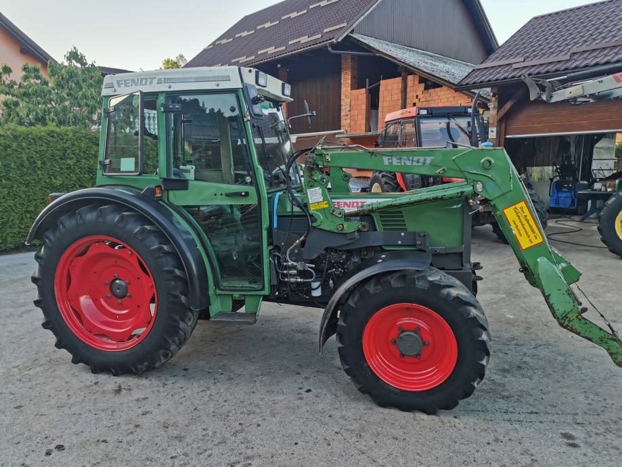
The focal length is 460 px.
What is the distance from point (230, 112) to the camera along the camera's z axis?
3158 mm

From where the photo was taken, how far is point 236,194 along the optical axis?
10.5ft

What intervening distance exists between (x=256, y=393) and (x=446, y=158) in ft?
6.62

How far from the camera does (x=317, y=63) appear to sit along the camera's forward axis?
15.5m

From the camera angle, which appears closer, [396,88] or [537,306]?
[537,306]

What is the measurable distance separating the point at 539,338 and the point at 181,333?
301cm

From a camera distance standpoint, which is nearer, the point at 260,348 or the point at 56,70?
the point at 260,348

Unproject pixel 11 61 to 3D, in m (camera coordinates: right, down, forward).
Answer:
(-10.79, -6.21, 16.45)

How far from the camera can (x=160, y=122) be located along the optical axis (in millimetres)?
3213

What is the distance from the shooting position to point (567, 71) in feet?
27.0

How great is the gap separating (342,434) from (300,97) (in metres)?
14.9

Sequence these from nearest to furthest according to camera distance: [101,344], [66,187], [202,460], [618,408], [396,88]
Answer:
1. [202,460]
2. [618,408]
3. [101,344]
4. [66,187]
5. [396,88]

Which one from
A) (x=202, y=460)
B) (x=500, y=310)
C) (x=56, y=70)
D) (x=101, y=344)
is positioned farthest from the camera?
(x=56, y=70)

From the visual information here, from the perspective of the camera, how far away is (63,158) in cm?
817

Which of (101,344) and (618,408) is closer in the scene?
(618,408)

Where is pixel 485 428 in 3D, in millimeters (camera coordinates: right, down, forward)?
(1016, 1132, 2654)

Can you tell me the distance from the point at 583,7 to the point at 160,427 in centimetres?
1291

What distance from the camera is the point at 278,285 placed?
11.1ft

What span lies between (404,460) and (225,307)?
1.65 meters

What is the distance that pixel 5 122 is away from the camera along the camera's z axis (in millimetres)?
9578

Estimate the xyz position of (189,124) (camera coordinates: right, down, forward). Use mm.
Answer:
(-863, -775, 3234)

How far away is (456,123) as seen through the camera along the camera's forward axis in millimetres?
8180

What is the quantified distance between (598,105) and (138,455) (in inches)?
366
